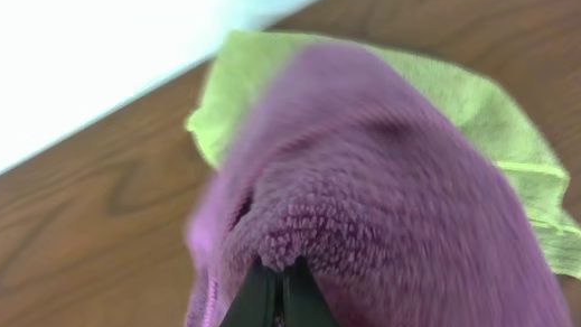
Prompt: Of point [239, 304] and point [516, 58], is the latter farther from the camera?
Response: Yes.

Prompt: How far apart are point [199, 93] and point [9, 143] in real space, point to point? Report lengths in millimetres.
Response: 200 mm

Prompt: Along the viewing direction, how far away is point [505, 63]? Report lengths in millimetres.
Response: Approximately 314 mm.

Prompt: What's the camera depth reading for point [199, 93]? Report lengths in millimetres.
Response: I'd say 346 mm.

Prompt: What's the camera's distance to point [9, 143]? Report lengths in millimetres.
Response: About 347 mm.

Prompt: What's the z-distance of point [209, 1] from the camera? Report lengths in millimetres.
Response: Its depth is about 334 mm.

